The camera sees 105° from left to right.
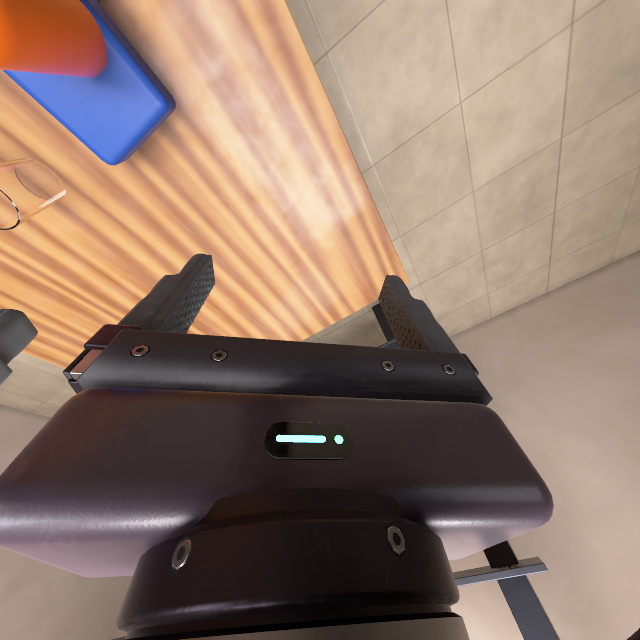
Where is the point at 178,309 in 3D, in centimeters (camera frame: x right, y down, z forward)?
(-6.3, -0.5, 10.9)

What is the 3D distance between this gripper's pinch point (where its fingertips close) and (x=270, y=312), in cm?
48.7

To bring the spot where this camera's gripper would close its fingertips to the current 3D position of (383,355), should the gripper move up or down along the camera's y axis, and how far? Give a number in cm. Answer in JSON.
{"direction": "down", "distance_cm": 3.9}

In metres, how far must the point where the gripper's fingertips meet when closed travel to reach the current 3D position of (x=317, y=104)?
0.368

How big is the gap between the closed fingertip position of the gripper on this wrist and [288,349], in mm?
93

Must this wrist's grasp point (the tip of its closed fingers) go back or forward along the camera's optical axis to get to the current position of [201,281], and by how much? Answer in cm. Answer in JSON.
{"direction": "back", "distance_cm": 2.8}

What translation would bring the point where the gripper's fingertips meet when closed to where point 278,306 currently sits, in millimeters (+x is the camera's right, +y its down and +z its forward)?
(-94, -7, 463)

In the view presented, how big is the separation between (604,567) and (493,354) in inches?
42.72

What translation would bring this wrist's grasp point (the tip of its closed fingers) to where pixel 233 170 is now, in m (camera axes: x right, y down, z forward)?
(-0.135, -0.227, 0.253)

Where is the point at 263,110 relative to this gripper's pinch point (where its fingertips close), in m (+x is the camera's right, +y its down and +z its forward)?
(-0.073, -0.289, 0.207)

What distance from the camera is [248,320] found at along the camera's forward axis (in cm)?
64.2

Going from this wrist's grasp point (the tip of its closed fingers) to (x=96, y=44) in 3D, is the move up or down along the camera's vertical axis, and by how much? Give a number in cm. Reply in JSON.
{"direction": "up", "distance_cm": 26.1}

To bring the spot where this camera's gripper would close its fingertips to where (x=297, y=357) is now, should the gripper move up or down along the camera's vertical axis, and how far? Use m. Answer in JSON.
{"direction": "down", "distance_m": 0.039}

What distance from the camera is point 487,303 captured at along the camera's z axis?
71.02 inches

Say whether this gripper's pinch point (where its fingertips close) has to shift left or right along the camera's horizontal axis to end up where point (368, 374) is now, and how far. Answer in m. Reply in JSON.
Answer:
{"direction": "right", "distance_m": 0.026}

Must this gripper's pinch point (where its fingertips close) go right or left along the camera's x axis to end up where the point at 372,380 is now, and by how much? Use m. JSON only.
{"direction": "right", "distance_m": 0.027}

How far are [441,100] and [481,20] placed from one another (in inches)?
8.51

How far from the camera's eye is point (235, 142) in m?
0.389

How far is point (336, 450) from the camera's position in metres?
0.052

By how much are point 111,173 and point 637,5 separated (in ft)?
5.802
